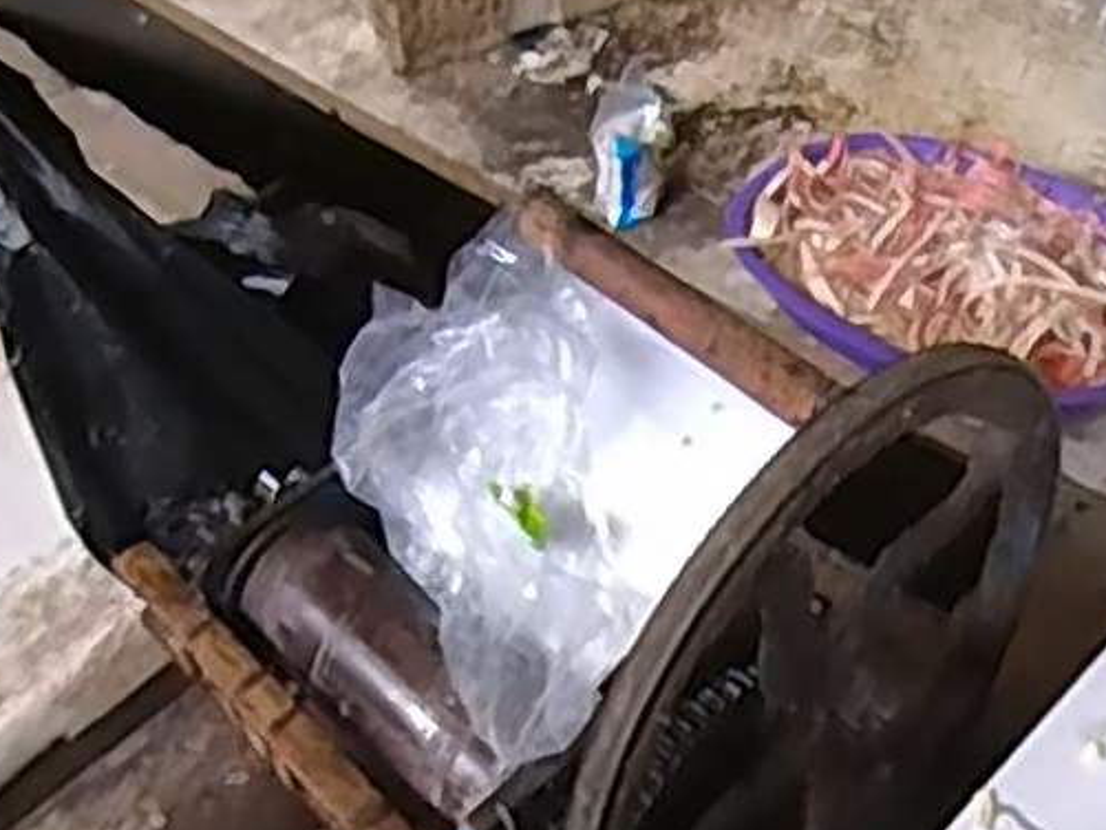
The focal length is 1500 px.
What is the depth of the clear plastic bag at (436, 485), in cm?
57.2
